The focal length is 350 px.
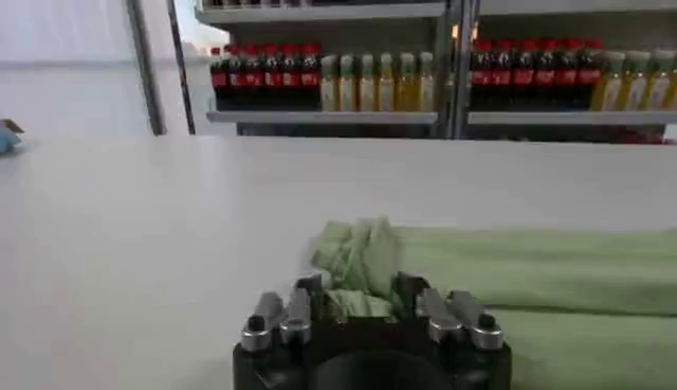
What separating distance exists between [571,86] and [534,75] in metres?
0.136

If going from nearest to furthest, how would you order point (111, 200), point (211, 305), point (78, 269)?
point (211, 305) → point (78, 269) → point (111, 200)

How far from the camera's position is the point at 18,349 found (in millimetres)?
191

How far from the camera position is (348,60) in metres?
1.282

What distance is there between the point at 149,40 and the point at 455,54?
1715 millimetres

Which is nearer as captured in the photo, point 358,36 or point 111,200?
point 111,200

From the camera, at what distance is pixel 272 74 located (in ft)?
4.297

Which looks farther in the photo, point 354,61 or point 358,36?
point 358,36

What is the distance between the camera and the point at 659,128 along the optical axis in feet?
4.751

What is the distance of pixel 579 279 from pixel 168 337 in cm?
26.5

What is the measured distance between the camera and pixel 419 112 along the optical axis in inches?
50.70

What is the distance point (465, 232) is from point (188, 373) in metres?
0.229

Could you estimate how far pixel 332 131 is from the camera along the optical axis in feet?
5.147

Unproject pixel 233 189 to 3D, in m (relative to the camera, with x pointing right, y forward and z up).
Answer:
(-0.125, 0.410, 0.012)

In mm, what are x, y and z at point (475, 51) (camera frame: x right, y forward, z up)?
(480, 1225, 522)

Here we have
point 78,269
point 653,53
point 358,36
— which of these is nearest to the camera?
point 78,269

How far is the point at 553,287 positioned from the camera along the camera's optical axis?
0.766 ft

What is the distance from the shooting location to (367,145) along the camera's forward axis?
1.936 ft

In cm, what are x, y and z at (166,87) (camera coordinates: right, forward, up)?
(-101.1, 202.7, 65.4)

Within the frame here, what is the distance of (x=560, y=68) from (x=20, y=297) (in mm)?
1474

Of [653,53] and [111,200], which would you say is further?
[653,53]

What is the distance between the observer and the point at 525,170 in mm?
467

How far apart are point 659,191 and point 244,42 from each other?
5.244ft
